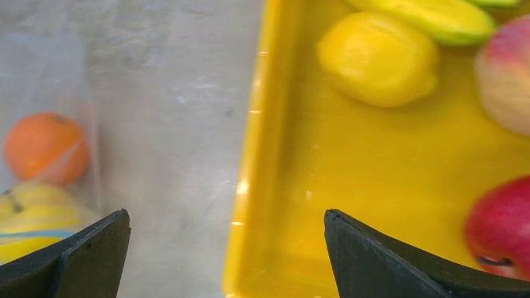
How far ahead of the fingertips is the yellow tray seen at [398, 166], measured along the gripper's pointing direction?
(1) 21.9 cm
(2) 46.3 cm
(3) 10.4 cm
(3) 10.4 cm
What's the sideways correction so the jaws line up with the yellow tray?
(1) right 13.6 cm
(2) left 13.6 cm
(1) right 13.6 cm
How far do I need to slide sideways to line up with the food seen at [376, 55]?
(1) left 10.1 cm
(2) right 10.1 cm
(2) right 10.1 cm
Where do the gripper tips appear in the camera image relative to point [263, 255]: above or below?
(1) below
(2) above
(2) above
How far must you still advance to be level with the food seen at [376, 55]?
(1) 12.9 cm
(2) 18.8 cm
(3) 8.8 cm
(1) 12.9 cm
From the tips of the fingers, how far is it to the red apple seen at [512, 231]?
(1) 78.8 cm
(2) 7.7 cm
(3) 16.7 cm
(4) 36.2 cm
(3) 16.7 cm
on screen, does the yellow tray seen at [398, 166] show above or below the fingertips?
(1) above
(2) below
(1) above
